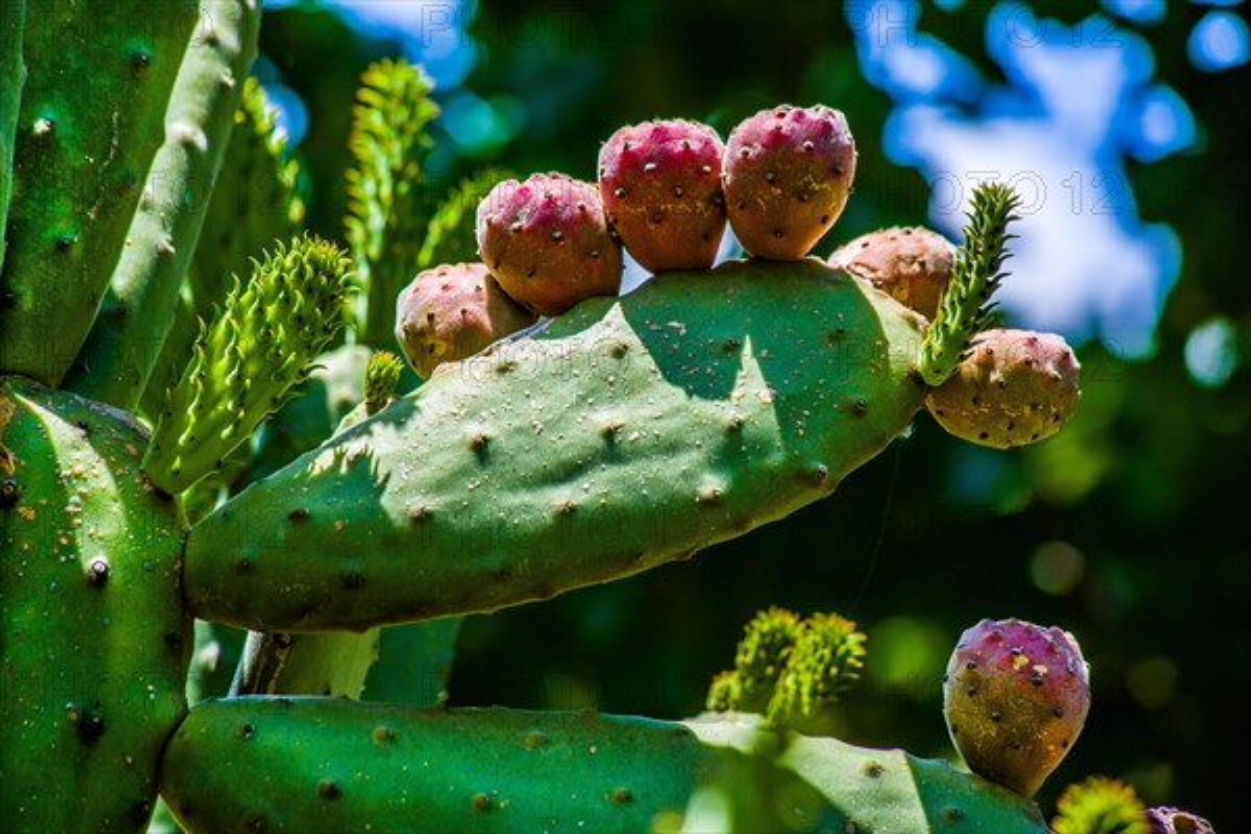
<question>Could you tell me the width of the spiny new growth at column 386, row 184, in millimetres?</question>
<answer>Looks like 35 millimetres.</answer>
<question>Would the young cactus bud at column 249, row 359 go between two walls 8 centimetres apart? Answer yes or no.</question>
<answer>yes</answer>
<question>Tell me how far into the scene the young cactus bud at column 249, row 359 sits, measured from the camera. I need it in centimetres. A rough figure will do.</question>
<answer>It's about 99 centimetres away.</answer>
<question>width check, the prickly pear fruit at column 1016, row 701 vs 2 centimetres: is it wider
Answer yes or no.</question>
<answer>yes</answer>
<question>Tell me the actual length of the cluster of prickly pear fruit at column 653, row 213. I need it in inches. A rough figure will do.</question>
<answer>Roughly 7 inches.</answer>
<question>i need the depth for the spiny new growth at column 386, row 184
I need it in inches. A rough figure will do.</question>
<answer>52 inches or so.</answer>
